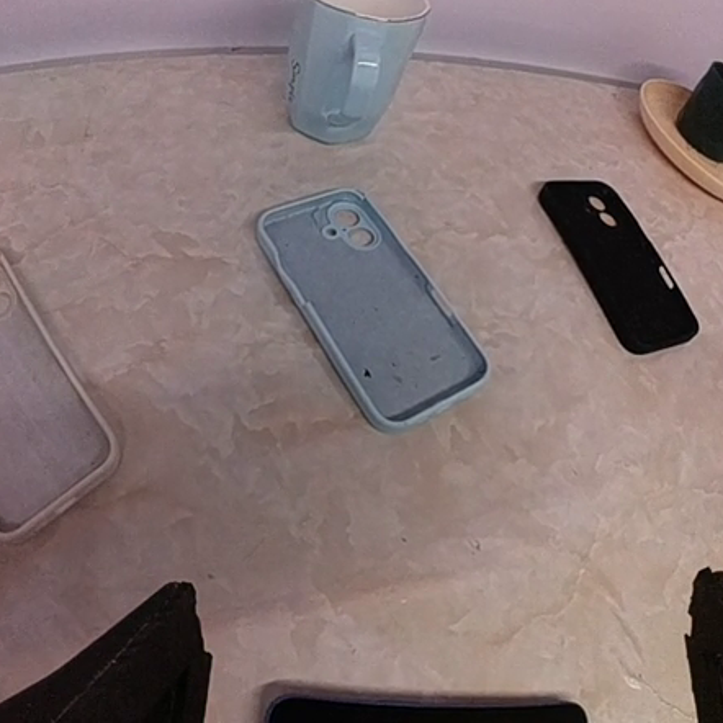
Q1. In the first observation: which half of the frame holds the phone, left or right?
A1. Right.

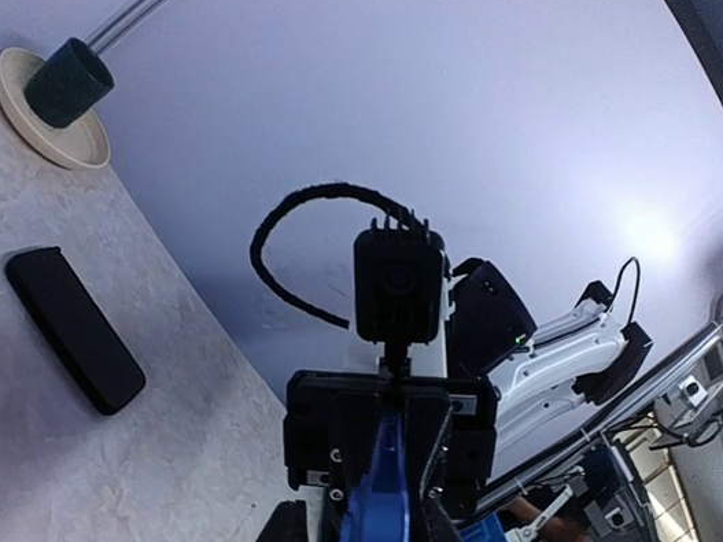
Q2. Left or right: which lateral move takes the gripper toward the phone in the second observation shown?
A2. Left.

